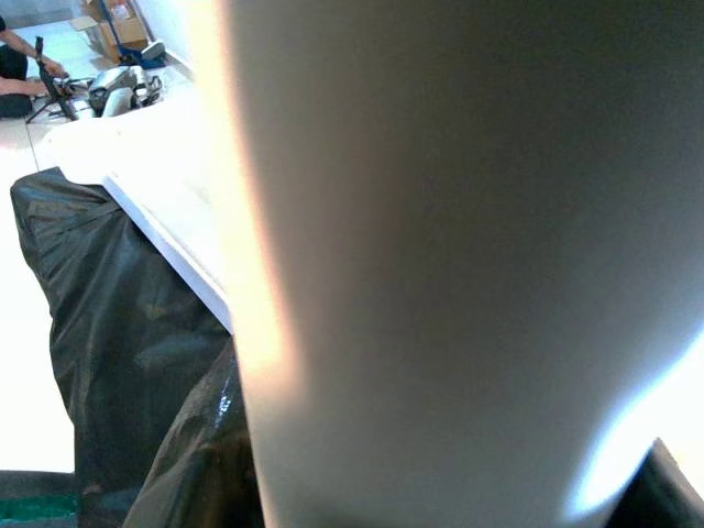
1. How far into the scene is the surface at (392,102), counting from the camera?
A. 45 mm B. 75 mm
A
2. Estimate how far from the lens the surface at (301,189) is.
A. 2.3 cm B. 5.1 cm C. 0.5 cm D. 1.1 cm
B
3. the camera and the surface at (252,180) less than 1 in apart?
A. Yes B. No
B
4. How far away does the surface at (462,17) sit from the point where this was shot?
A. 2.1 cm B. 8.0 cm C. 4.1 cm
C
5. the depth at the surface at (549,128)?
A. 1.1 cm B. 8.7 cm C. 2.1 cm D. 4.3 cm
D
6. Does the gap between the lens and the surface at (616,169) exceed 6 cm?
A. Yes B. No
B
